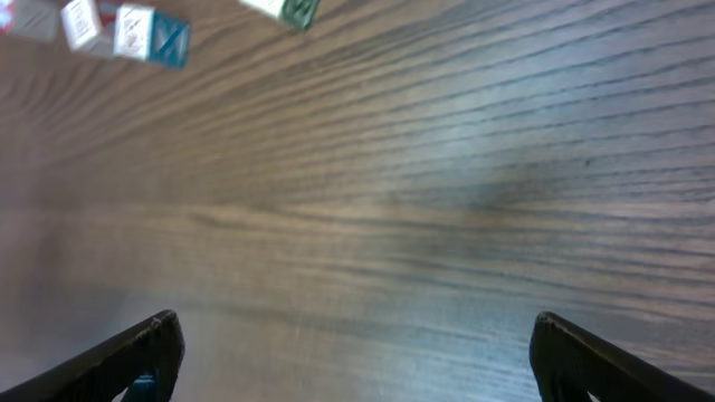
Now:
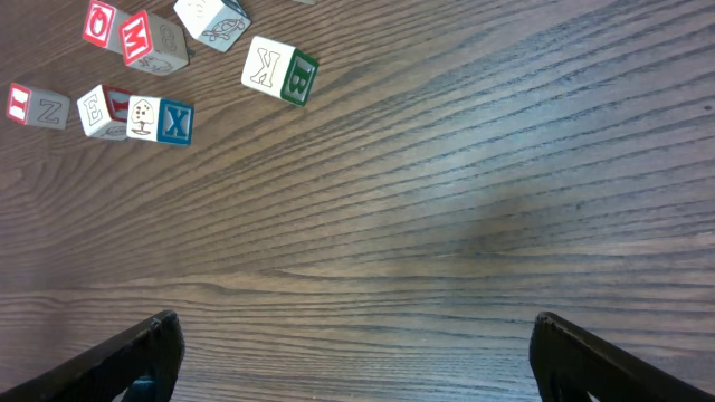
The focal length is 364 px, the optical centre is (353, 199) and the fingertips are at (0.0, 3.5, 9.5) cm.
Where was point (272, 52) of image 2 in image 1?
out of view
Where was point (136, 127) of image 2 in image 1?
[125, 44]
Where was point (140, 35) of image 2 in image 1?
out of view
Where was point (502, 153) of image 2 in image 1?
[514, 98]
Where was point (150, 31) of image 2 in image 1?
out of view
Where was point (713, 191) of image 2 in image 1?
out of view
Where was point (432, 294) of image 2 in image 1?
[424, 241]
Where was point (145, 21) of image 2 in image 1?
out of view
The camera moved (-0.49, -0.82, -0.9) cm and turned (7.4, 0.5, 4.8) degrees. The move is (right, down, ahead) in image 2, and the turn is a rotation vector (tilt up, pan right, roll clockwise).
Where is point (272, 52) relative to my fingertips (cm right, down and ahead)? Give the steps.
In image 1: out of view, so can't triangulate
Estimated depth ≈ 20.7 cm
Right of the camera = (x - centre x) × depth / focal length = (272 - 353) × 20.7 / 364 = -4.6 cm
Down from the camera = (y - centre y) × depth / focal length = (52 - 199) × 20.7 / 364 = -8.4 cm
From the fingertips = (right, down, depth) - fingertips = (-4.6, -8.4, 20.7) - (0.0, 3.5, 9.5) = (-4.6, -11.9, 11.2) cm
Between the fingers? no
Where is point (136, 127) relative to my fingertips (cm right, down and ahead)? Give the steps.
In image 1: (125, 44)
Lens distortion: small
Without the rotation = (125, 44) rotated by (-7.4, -0.5, -4.8) degrees = (120, 115)
Shift in x = 120 - 136 = -16 px
Pixels from centre = 120 - 353 = -233 px
Depth = (focal length × move right - pixels from centre × move ahead) / shift = (364 × (-0.49) - (-233) × (-0.9)) / (-16) = (-178.36 - 209.7) / (-16) = -388.06 / (-16) = 24.3 cm
Right of the camera ≈ -14.7 cm
Down from the camera ≈ -4.8 cm
From the fingertips = (right, down, depth) - fingertips = (-14.7, -4.8, 24.3) - (0.0, 3.5, 9.5) = (-14.7, -8.3, 14.8) cm
Between the fingers? no
